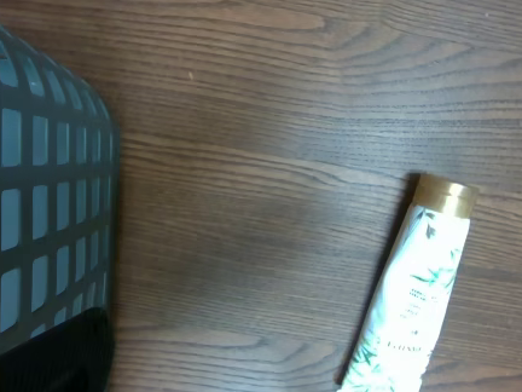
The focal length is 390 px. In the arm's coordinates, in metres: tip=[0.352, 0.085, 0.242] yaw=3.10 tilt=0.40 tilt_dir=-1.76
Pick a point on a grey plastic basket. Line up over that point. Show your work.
Grey plastic basket: at (24, 136)
Where the gripper would land: (294, 214)
Gap right in the picture ≈ -0.127 m
Gap up in the picture ≈ 0.053 m
Picture right, in the arm's axes = (cos(yaw), sin(yaw)) = (cos(3.10), sin(3.10)) = (-0.999, 0.042)
Picture up, in the arm's axes = (-sin(yaw), cos(yaw)) = (-0.042, -0.999)
Move = gap right × picture right + gap up × picture up = -0.127 × (-0.999, 0.042) + 0.053 × (-0.042, -0.999) = (0.125, -0.058) m
Goal = tip + move = (0.352, 0.085) + (0.125, -0.058) = (0.477, 0.027) m
Length of the move = √(0.125² + (-0.058)²) = 0.138 m
Already lined up (within 0.02 m)? 0.138 ≥ 0.02, so no
